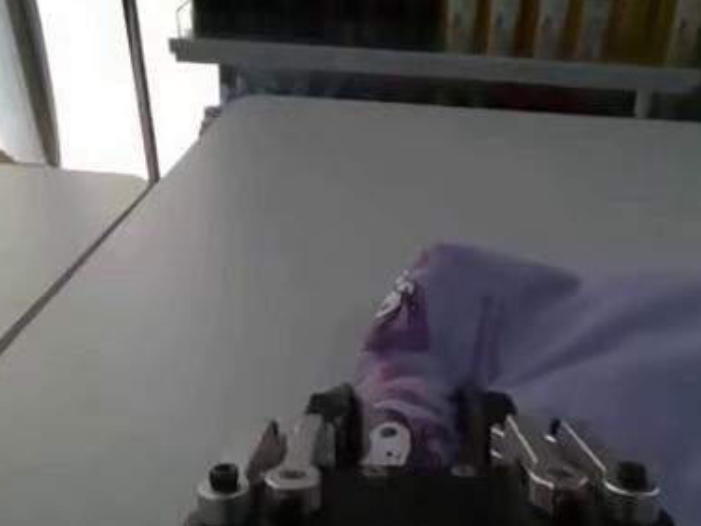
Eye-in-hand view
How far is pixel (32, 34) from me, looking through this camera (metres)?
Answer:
Close to 1.745 metres.
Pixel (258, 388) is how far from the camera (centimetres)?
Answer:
Maybe 24.6 centimetres.
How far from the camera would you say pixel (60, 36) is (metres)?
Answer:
Roughly 1.752 metres from the viewpoint.
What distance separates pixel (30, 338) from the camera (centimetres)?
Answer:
Maybe 25.9 centimetres.
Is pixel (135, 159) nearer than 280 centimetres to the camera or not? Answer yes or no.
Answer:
Yes
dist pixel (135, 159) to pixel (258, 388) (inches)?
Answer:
My estimate is 72.2 inches.
